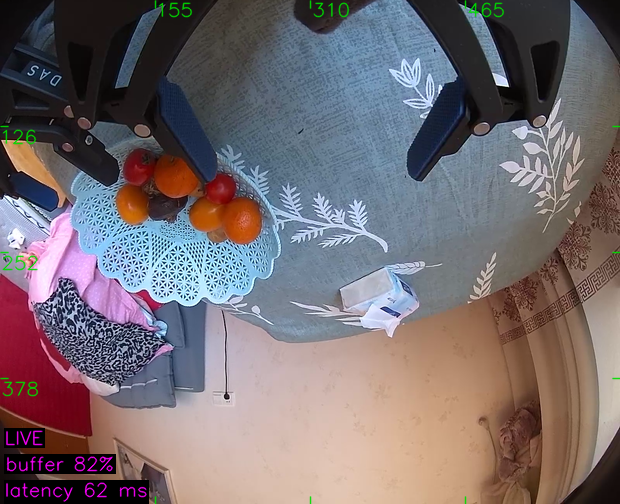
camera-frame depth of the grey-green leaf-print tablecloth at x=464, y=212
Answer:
26.7 cm
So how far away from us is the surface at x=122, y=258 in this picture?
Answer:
21.3 cm
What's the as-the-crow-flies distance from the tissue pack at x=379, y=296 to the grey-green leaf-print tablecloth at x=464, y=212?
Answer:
17.2 cm
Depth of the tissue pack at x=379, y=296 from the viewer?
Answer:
33.9 cm
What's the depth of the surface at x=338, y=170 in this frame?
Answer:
21.0 cm
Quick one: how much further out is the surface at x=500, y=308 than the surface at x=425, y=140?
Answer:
73.6 cm
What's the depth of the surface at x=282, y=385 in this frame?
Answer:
110.5 cm
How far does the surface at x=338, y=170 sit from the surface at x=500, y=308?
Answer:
109.2 cm
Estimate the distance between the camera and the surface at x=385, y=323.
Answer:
38.3 cm
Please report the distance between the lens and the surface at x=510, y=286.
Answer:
61.5 cm
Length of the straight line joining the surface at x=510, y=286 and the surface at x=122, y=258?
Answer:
100.6 cm
